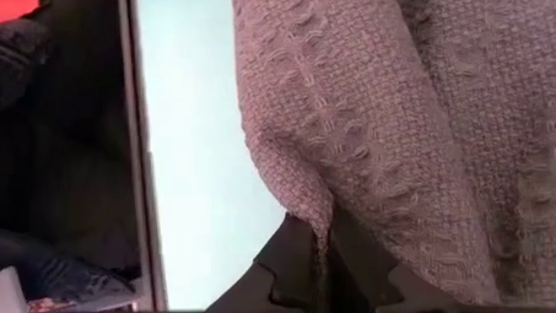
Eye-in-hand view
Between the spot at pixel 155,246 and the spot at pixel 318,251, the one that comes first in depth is the spot at pixel 318,251.
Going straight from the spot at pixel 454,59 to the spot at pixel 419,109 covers 2.8 centimetres.
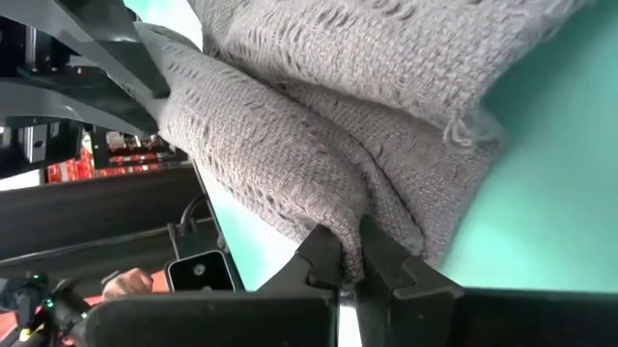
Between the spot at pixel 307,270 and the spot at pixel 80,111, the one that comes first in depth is the spot at pixel 307,270.
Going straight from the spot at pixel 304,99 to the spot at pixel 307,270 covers 8.0 centimetres.
